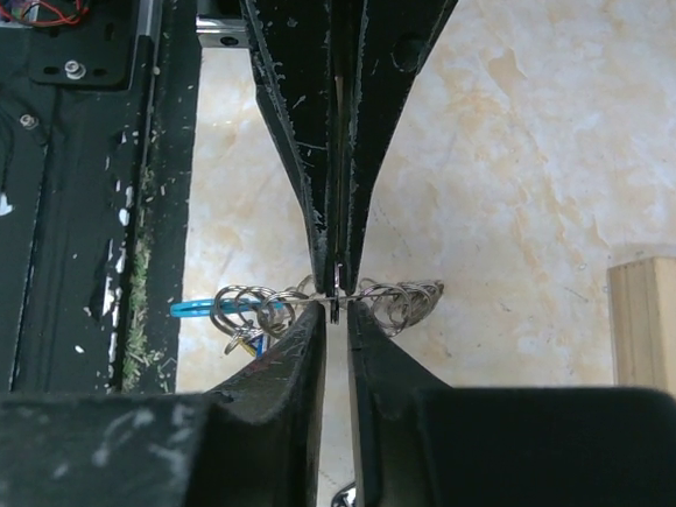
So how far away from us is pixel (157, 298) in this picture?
Depth: 33.2 centimeters.

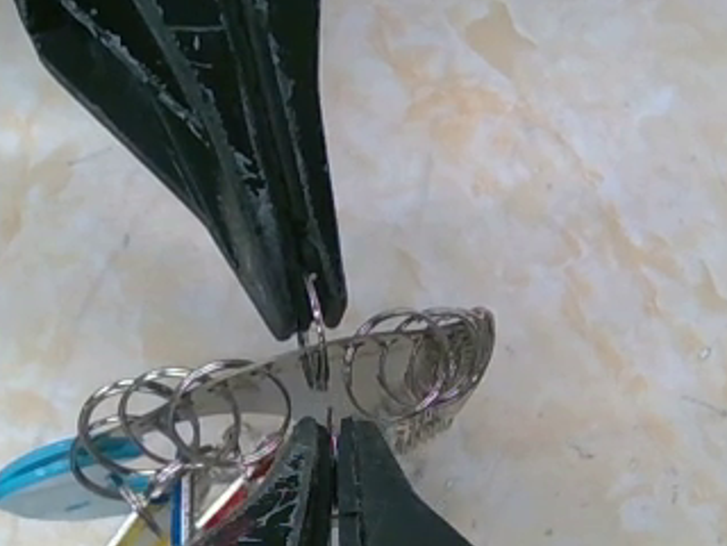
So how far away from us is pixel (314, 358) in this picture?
Depth: 16.1 centimeters.

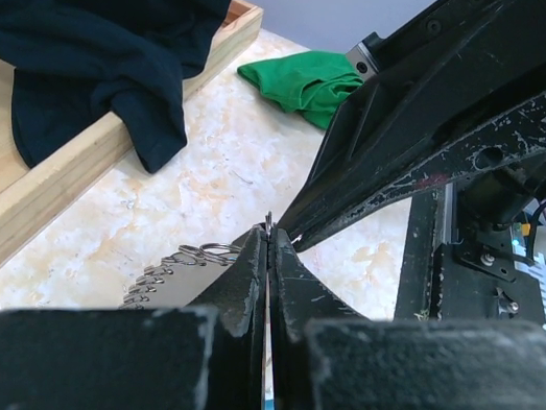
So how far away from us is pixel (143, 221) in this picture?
Depth: 36.9 centimeters.

